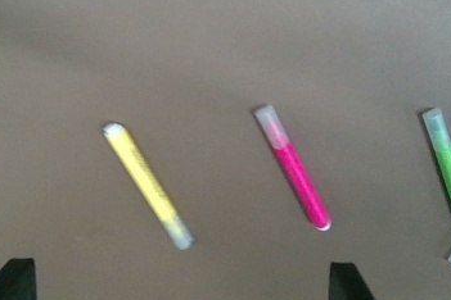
Prompt: To make the yellow marker located at (117,136) bump the pink marker located at (289,159) by a sideways shove, should the shove go leftward or rightward, as the camera sees it?
Response: rightward

Prompt: If the camera image were flipped horizontally, on which side of the pink marker located at (289,159) would the yellow marker located at (117,136) appear, left or right?
Response: right

